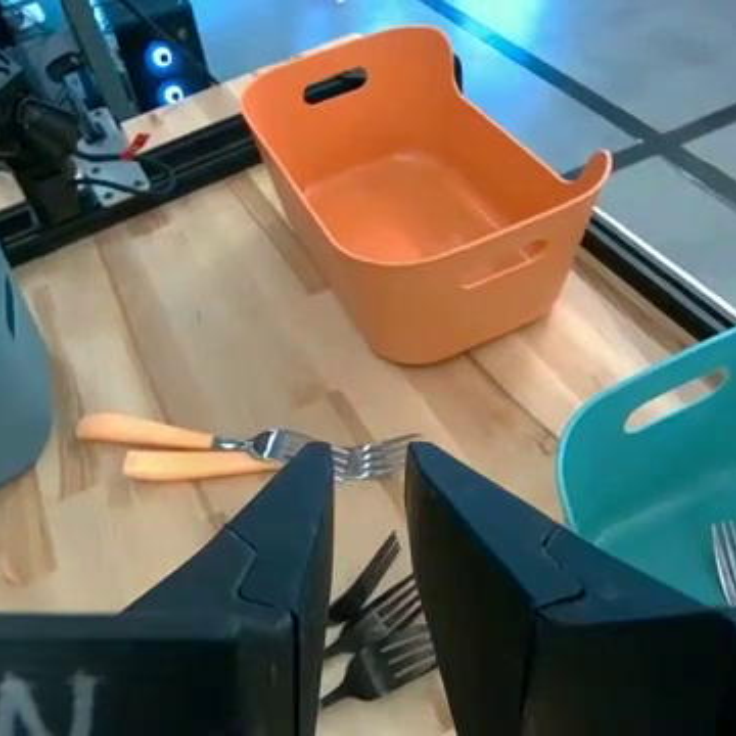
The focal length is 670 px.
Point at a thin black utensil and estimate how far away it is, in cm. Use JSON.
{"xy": [348, 606], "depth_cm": 37.6}
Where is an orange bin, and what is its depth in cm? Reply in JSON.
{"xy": [438, 223], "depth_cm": 56.7}
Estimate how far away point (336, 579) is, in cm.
39.0
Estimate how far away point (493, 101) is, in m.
2.208
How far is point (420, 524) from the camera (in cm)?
9.6
